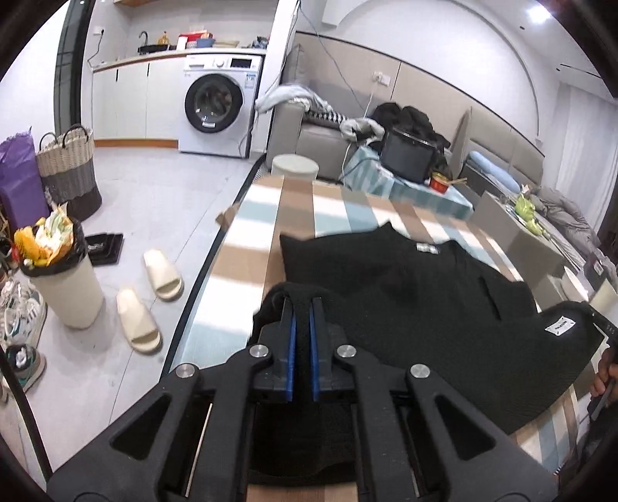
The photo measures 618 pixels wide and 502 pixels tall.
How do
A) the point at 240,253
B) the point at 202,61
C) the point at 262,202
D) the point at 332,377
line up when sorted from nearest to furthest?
the point at 332,377
the point at 240,253
the point at 262,202
the point at 202,61

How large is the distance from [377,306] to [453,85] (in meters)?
3.35

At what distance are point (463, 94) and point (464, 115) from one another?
1.003 ft

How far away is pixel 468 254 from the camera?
467mm

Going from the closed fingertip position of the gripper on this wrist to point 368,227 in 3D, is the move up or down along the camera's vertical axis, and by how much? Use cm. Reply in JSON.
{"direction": "up", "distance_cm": 6.7}

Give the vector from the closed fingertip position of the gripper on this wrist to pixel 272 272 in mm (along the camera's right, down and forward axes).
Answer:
(-41, 8, 207)

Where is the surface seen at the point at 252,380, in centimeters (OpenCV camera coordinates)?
(-1.6, 4.4, 6.6)

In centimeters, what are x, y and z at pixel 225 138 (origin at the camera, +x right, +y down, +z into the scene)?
(-68.4, -93.9, 192.9)

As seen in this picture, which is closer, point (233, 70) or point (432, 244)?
point (432, 244)

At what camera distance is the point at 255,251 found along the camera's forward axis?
364mm

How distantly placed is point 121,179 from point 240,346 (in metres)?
1.95

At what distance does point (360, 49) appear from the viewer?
1.96 meters

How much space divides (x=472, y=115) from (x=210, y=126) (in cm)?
322.9

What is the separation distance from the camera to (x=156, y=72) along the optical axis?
157.6cm

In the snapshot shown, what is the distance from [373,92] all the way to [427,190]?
1865 millimetres

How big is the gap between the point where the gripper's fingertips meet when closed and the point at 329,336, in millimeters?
39

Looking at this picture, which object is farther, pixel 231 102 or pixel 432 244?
pixel 231 102

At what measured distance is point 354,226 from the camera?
476 millimetres

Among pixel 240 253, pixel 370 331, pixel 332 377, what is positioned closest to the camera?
pixel 332 377

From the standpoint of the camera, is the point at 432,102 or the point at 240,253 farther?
the point at 432,102

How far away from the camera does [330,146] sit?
66.02 inches

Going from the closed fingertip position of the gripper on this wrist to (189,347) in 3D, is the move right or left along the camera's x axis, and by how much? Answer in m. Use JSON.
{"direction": "left", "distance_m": 0.121}

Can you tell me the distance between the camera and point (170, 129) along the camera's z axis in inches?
77.42

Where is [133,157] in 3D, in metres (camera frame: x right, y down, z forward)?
(-1.656, -0.843, 1.808)

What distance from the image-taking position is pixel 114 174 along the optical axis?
1.51 meters

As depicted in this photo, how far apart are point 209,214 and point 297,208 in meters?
1.00

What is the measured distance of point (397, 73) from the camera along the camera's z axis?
83.20 inches
